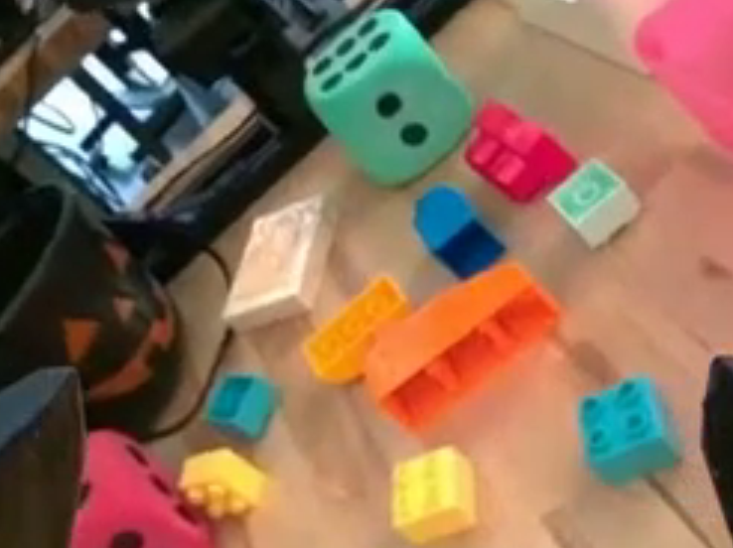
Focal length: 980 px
Of the red block at 522,159 or the teal block at 391,105, which would a left-moving sweep hit last? the teal block
Seen from the camera, does reaching the red block at 522,159 from its right put the hand between the teal block at 391,105 and the red block at 522,159? no
